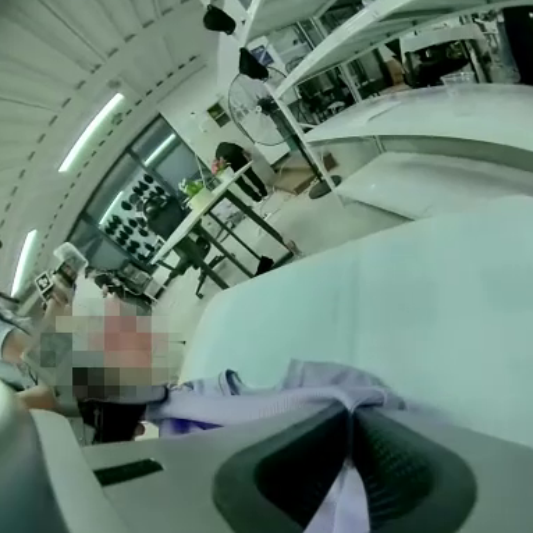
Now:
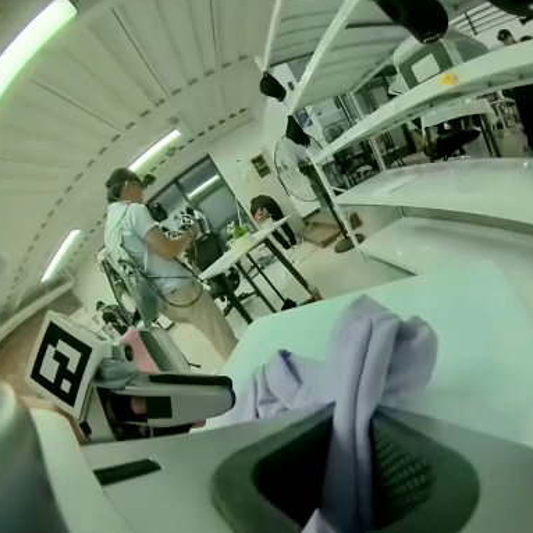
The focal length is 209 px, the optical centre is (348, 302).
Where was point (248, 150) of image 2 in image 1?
[203, 100]
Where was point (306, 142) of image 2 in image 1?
[264, 75]
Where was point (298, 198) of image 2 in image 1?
[263, 144]
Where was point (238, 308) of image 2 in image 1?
[211, 275]
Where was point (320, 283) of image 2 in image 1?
[297, 235]
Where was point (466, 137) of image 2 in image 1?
[452, 65]
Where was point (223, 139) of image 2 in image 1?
[174, 94]
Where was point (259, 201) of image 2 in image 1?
[221, 152]
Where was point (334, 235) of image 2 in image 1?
[308, 180]
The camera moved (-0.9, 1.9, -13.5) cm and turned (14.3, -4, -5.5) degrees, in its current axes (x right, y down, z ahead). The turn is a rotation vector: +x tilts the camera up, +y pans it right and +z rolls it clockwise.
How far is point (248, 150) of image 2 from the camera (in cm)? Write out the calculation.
Match in image 1: (203, 100)
Lens distortion: too large to triangulate
Depth ≈ 339.1 cm
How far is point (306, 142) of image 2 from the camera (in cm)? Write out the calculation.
Match in image 1: (264, 75)
Lens distortion: too large to triangulate
Depth ≈ 133.5 cm
